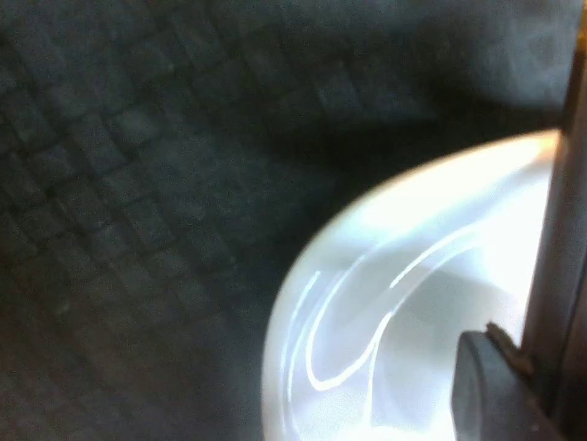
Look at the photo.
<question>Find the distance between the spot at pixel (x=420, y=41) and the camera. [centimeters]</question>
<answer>11.8</answer>
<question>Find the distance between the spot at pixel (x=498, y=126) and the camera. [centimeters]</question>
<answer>12.3</answer>
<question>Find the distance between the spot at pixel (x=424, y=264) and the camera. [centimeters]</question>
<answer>13.7</answer>
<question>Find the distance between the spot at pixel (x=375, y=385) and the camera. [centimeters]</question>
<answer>15.1</answer>
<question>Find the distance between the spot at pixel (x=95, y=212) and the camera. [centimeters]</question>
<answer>13.8</answer>
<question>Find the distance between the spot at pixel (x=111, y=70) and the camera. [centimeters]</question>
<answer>12.5</answer>
